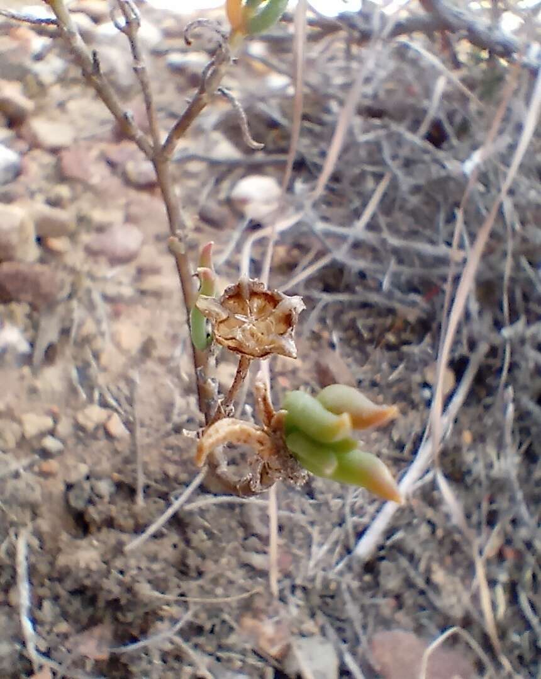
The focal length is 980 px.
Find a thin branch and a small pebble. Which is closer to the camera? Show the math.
Thin branch: pixel (26, 599), depth ≈ 18.1 cm
Small pebble: pixel (117, 243), depth ≈ 24.6 cm
Compare the depths: 18.1 < 24.6
Closer to the camera: thin branch
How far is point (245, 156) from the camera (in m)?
0.279
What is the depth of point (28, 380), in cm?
21.3
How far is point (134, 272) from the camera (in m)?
0.244
